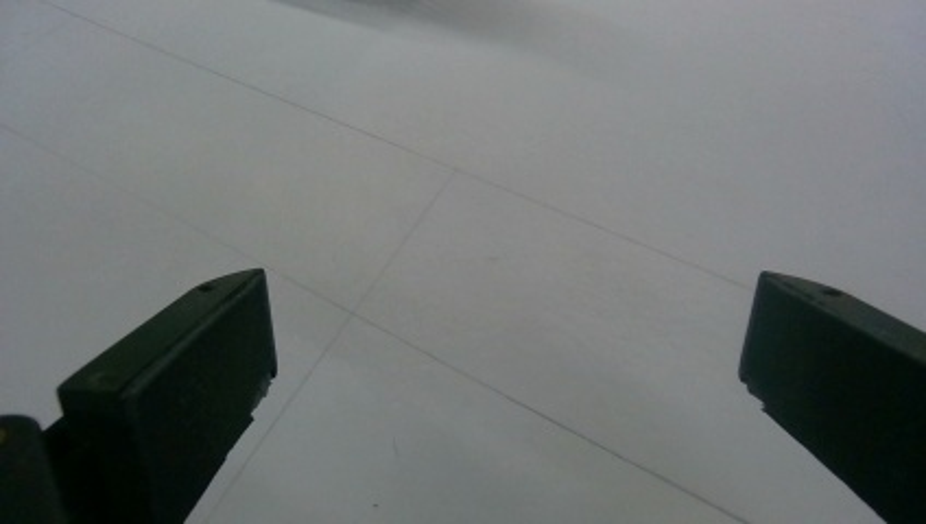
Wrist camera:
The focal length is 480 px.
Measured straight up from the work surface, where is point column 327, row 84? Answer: Its height is 0.0 centimeters.
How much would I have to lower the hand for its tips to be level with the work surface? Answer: The tips are 8.9 centimeters up.
